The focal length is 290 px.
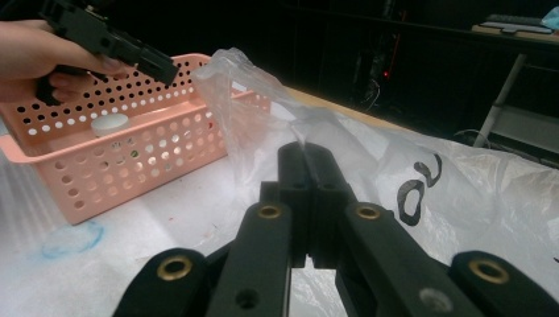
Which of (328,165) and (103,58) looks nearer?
(328,165)

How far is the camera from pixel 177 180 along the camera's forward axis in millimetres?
334

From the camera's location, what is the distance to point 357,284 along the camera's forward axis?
0.219 feet

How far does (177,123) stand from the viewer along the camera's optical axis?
302 mm

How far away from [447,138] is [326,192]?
1798mm

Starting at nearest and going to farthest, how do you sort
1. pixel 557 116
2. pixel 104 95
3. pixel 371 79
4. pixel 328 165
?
1. pixel 328 165
2. pixel 104 95
3. pixel 557 116
4. pixel 371 79

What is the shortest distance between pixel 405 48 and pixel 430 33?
863 mm

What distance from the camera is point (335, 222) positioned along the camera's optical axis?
77 millimetres

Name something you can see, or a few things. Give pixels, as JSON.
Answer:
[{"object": "flimsy bag", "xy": [369, 165]}]

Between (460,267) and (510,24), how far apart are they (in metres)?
1.336

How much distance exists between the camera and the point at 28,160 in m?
0.218

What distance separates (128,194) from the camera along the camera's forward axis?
29.7 centimetres

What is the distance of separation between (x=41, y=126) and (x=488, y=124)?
166.4 cm

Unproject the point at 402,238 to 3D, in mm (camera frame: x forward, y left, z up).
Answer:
(61, -26, -17)

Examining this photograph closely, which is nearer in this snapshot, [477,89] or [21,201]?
[21,201]

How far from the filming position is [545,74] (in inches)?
47.05

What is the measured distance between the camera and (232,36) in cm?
139.9

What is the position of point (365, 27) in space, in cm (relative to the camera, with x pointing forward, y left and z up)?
(106.7, -32.5, 49.0)
